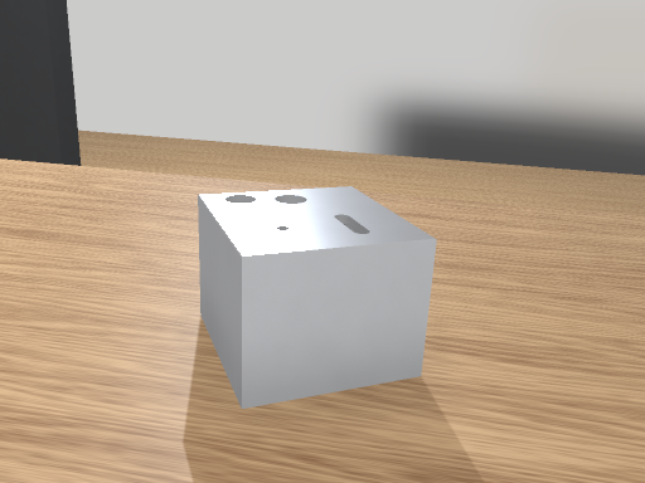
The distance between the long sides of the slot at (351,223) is 0.8 centimeters.
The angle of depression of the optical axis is 20 degrees.
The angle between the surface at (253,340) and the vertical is 0 degrees.
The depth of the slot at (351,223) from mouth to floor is 0.5 centimeters.
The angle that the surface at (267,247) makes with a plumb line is 90 degrees.
